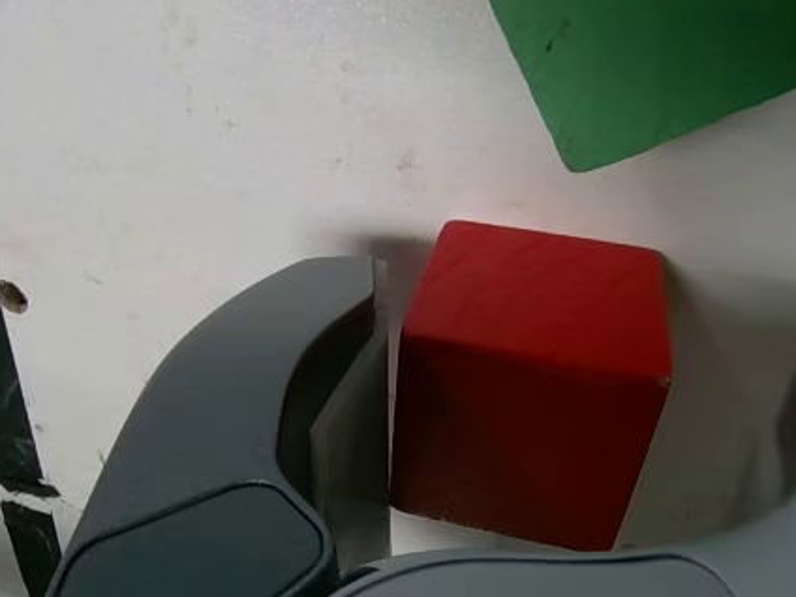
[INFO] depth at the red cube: 10.7 cm
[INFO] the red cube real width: 3.8 cm
